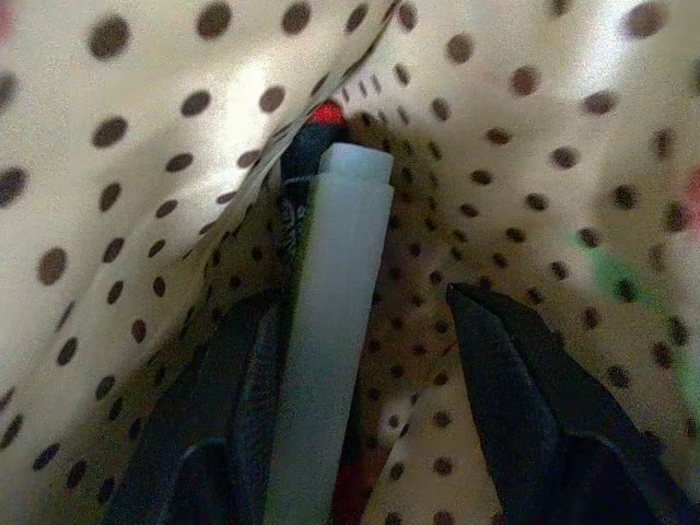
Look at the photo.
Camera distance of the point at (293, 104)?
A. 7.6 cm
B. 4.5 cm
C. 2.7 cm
A
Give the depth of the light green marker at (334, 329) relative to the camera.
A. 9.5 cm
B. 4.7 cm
A
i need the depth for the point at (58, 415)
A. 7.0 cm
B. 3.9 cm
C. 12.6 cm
A
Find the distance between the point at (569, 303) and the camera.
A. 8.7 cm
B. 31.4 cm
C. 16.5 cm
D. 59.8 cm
A
